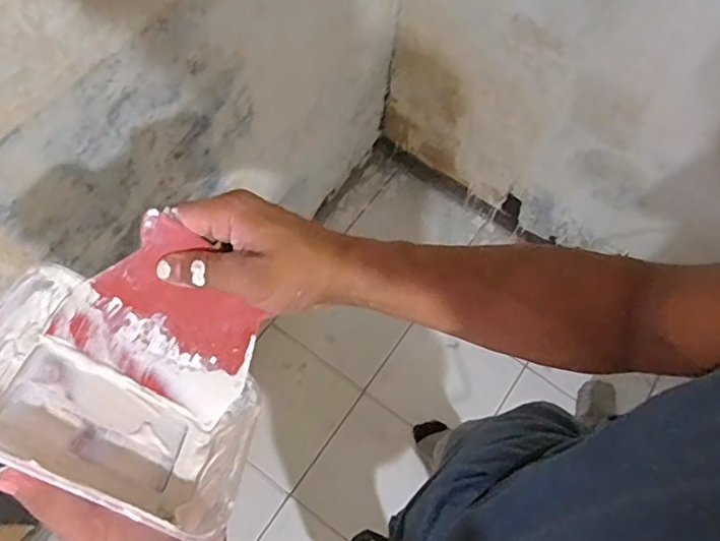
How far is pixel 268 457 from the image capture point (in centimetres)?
136.4

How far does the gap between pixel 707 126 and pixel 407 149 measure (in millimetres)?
767

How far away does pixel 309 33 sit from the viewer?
1042mm

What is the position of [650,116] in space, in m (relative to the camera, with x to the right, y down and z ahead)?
(0.536, -0.284, 1.054)

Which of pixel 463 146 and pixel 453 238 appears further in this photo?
pixel 453 238

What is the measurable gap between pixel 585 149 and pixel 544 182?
159 millimetres

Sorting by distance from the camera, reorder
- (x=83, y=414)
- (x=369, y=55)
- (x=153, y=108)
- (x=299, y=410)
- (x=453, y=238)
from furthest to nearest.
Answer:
(x=453, y=238), (x=299, y=410), (x=369, y=55), (x=153, y=108), (x=83, y=414)

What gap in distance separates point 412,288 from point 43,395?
239mm

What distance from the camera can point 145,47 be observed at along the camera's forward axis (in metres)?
0.69

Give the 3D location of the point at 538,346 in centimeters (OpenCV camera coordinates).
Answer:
(13.0, 5.5, 41.5)

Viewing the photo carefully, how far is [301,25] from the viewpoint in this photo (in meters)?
0.99

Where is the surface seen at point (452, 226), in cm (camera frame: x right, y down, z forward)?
(25.7, -12.3, 159.3)

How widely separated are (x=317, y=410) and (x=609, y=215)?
84.2cm

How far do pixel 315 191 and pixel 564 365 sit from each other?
109.1 cm

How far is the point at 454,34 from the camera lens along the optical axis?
46.61 inches

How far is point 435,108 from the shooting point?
1387 millimetres

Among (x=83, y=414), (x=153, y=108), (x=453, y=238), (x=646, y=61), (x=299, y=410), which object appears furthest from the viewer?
(x=453, y=238)

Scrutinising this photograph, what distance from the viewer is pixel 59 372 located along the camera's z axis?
0.36 m

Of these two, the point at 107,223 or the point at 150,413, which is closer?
the point at 150,413

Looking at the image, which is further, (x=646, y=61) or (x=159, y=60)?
(x=646, y=61)

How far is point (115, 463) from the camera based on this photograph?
0.35 meters

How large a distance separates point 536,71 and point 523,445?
851 mm

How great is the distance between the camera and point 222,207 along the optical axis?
0.36m
